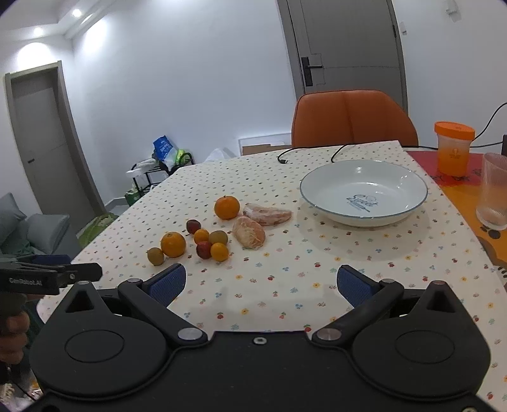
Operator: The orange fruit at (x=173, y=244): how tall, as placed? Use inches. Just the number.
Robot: 1.3
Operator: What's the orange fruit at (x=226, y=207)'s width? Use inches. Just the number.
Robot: 1.7
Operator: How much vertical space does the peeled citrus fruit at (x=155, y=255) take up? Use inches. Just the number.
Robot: 0.9
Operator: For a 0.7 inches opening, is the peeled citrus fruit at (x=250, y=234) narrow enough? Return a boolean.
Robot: false
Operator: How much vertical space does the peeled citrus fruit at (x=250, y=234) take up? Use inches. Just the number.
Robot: 0.8
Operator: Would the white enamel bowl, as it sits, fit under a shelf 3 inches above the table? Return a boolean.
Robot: true
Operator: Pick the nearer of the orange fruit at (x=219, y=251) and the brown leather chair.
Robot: orange fruit
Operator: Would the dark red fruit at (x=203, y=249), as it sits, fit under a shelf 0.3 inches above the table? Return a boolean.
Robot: false
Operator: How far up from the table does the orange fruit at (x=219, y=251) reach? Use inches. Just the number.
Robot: 0.8
